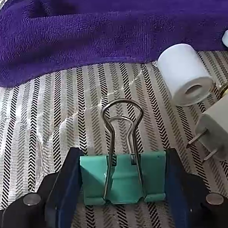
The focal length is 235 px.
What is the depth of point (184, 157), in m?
0.128
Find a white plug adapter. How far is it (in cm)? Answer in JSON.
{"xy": [226, 126], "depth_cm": 11.1}
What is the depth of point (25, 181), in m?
0.116
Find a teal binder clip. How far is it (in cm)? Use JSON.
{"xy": [124, 181], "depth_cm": 10.8}
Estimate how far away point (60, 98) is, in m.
0.154
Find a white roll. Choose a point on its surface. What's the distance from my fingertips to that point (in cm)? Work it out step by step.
Where the fingertips would meet: at (121, 155), depth ~ 13.1 cm
White roll: at (185, 74), depth ~ 13.5 cm
Forward = object depth - fingertip depth = 13.5 - 13.1 = 0.4 cm
Right of the fingertips ~ 3.8 cm
Down from the fingertips ~ -4.7 cm
Distance = sqrt(forward**2 + right**2 + down**2) = sqrt(0.4**2 + 3.8**2 + (-4.7)**2) = 6.1 cm
